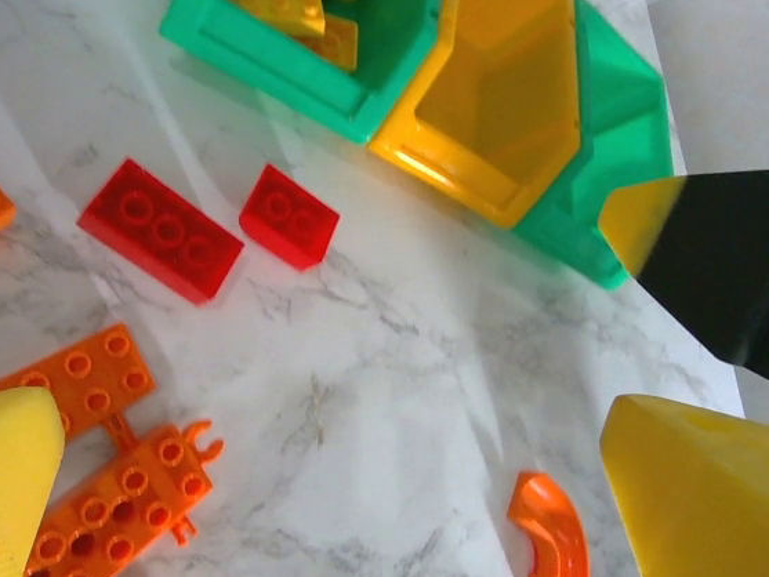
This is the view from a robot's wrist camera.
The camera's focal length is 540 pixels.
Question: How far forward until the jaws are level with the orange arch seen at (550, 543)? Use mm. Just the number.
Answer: 127

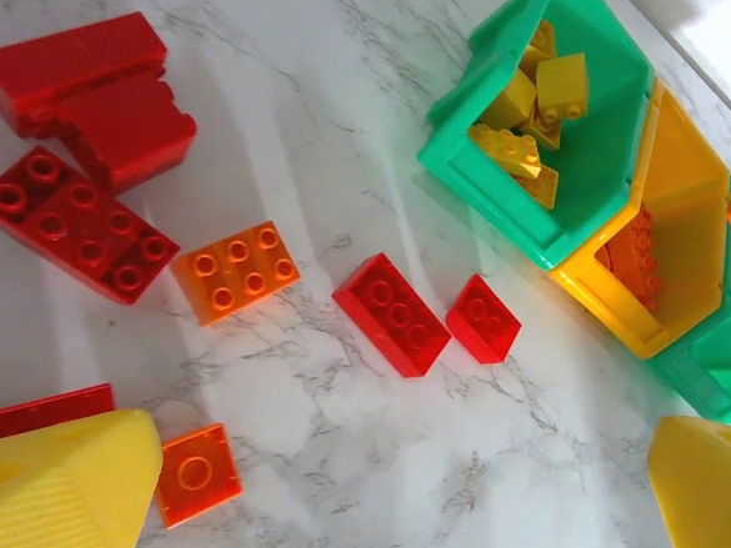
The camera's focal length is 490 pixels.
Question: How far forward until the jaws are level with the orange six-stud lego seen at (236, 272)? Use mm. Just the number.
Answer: 124

